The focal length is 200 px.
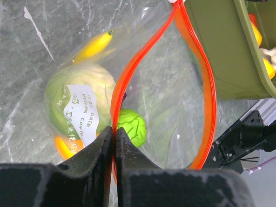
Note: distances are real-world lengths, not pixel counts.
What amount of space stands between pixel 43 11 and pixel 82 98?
0.22 meters

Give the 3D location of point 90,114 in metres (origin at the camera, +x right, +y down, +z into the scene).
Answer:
(-0.054, 0.012, 0.224)

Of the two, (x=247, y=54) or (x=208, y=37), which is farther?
(x=208, y=37)

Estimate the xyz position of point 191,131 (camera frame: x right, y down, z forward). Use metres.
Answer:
(0.127, 0.068, 0.490)

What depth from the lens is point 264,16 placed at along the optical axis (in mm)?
568

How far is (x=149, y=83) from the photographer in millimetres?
442

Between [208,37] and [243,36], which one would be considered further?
[208,37]

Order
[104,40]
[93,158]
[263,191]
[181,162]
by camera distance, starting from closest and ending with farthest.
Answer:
1. [93,158]
2. [104,40]
3. [181,162]
4. [263,191]

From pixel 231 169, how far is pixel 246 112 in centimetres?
17.5

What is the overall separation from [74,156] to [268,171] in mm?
715

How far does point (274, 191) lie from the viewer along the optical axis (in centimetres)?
64.0

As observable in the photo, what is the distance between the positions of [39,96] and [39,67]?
0.05 m

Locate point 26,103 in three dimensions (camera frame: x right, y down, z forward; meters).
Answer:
(-0.181, -0.001, 0.313)

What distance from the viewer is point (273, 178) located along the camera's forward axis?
2.110 ft

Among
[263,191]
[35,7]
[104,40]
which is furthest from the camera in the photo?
[263,191]

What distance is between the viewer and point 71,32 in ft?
1.19

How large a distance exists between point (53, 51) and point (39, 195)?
0.36m

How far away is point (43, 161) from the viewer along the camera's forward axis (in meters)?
0.32

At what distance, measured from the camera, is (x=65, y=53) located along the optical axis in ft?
1.16

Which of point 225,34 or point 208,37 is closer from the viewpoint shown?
point 225,34

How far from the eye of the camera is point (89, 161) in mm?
82

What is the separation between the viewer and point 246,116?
60.3 cm

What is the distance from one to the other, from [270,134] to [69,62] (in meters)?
0.47
